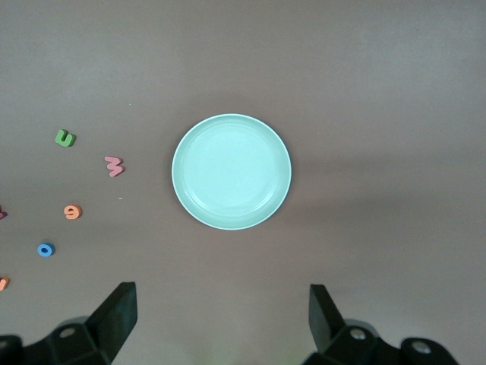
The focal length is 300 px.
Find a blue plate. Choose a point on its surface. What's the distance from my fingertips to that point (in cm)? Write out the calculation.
Where the fingertips would meet: pixel (225, 290), depth ~ 16.4 cm
Blue plate: pixel (231, 170), depth ~ 51.0 cm
Forward = object depth - fingertip depth = 51.0 - 16.4 = 34.6 cm
Right of the fingertips ~ -1.2 cm
Down from the fingertips ~ -8.2 cm
Straight-line distance = sqrt(forward**2 + right**2 + down**2) = sqrt(34.6**2 + (-1.2)**2 + (-8.2)**2) = 35.6 cm
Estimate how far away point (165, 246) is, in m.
0.548
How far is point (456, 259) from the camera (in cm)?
57.9
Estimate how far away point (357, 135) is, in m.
0.508
